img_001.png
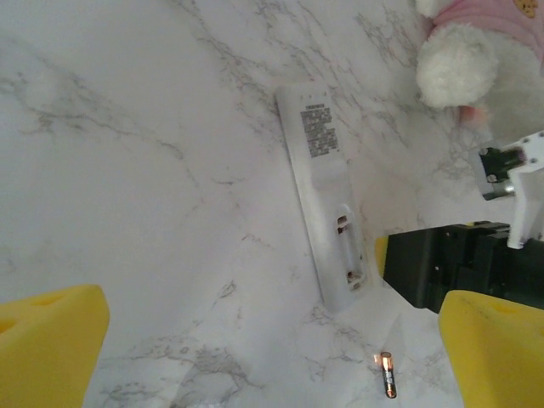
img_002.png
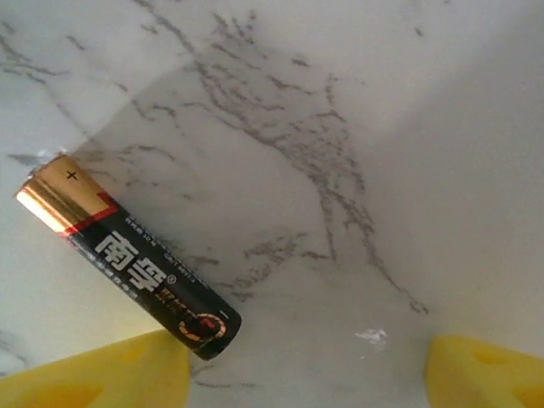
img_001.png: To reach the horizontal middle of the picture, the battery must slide left.
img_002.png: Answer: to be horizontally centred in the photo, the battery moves right.
